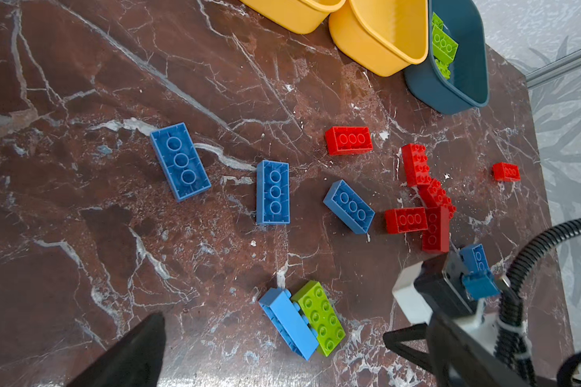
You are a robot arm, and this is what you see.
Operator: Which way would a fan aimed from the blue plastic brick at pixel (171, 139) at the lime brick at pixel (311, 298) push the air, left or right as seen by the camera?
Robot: right
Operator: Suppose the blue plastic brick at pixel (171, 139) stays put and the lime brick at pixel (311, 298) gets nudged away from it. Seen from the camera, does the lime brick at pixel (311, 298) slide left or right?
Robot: right
